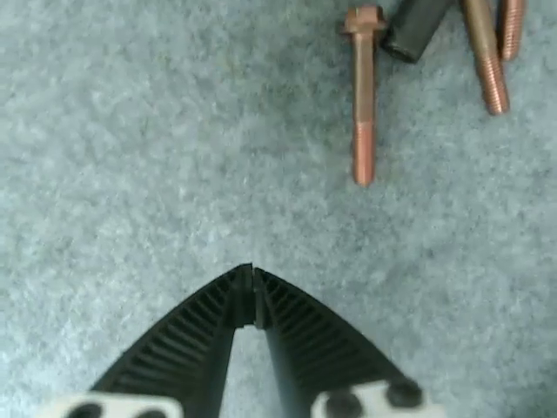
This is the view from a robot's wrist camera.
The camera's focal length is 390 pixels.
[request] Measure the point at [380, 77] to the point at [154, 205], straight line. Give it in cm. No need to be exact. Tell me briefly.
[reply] 12 cm
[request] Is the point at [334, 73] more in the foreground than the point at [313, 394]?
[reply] No.
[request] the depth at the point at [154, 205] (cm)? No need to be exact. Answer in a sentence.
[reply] The depth is 20 cm.
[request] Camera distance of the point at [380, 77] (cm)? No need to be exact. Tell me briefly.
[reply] Maybe 18 cm.
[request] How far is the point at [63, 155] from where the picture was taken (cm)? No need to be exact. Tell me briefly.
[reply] 19 cm or so.
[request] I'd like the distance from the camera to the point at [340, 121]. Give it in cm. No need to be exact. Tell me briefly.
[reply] Looks like 19 cm.
